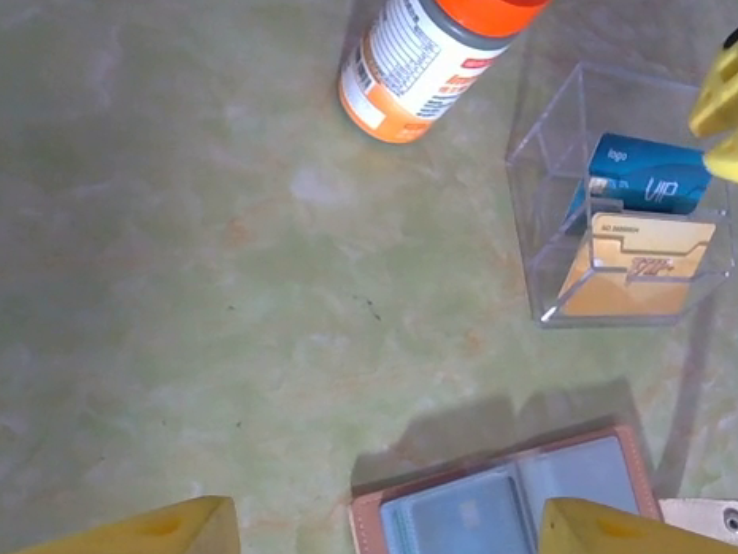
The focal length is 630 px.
**If this picture were projected onto a translucent screen, which side would the blue credit card at column 654, row 176 be on for someone watching from behind it: left or right? Answer in JSON.**
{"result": "left"}

**Which half of the picture (left or right) would you mask so that the blue credit card at column 654, row 176 disappears? Answer in JSON.**
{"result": "right"}

